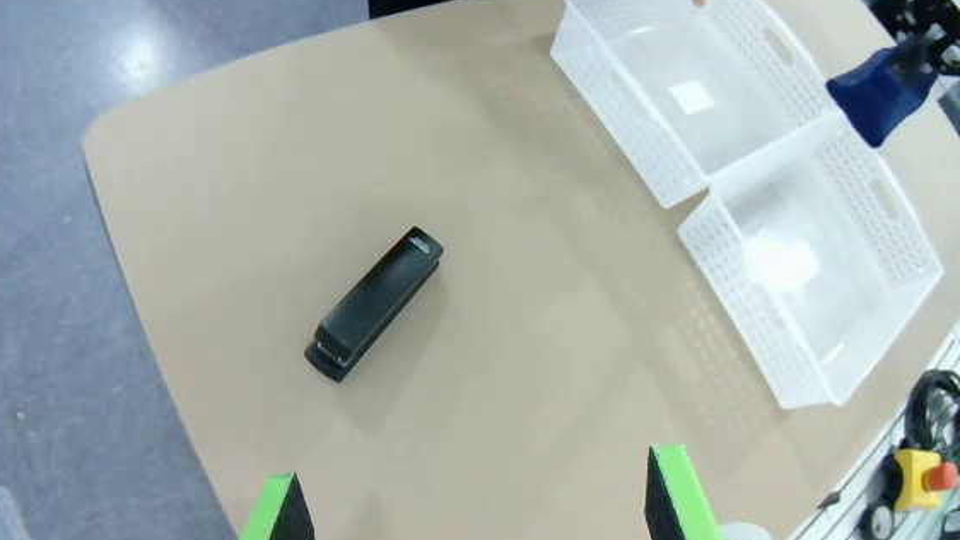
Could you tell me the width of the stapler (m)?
around 0.033 m

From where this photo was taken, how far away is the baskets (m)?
around 0.503 m

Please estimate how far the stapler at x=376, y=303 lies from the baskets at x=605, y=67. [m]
around 0.303 m

